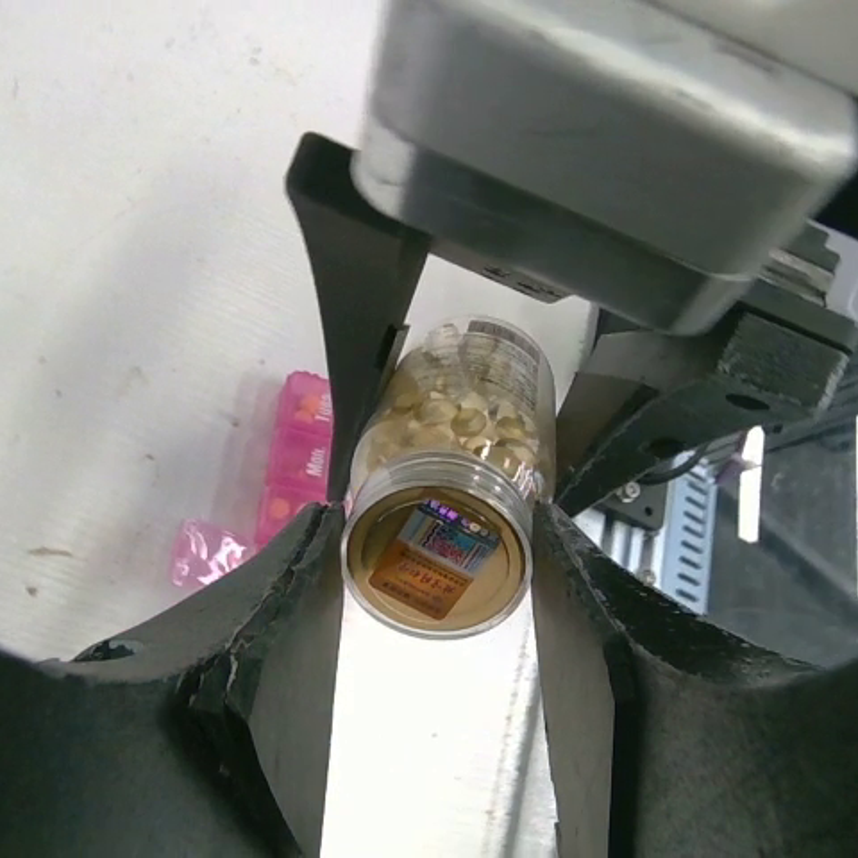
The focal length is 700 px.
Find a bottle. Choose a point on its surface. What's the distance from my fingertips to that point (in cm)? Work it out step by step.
Where the fingertips would meet: at (440, 521), depth ≈ 14.9 cm
Bottle: at (453, 460), depth ≈ 14.6 cm
Forward = object depth - fingertip depth = 14.6 - 14.9 = -0.3 cm
Right of the fingertips ≈ 0.3 cm
Down from the fingertips ≈ -1.3 cm
Straight-line distance = sqrt(forward^2 + right^2 + down^2) = sqrt((-0.3)^2 + 0.3^2 + (-1.3)^2) = 1.4 cm
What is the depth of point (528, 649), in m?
0.379
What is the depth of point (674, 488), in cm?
46.9
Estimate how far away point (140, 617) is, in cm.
29.6
